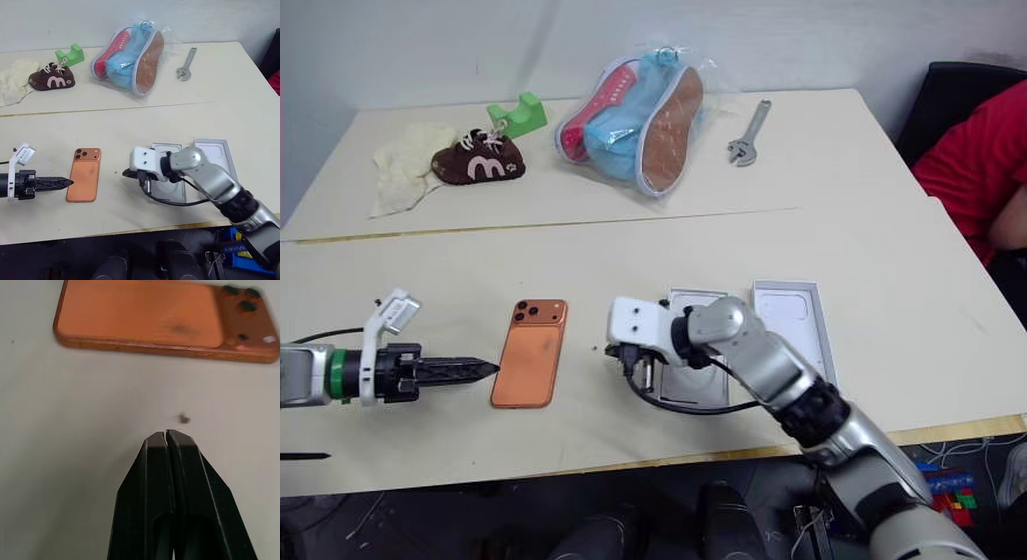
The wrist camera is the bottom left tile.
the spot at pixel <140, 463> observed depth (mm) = 70
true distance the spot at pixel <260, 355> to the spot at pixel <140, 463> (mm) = 133
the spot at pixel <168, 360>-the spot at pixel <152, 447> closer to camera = spot at pixel <152, 447>
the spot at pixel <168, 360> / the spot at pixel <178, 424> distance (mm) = 48
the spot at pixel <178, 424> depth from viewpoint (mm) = 130
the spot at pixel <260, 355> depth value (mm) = 156
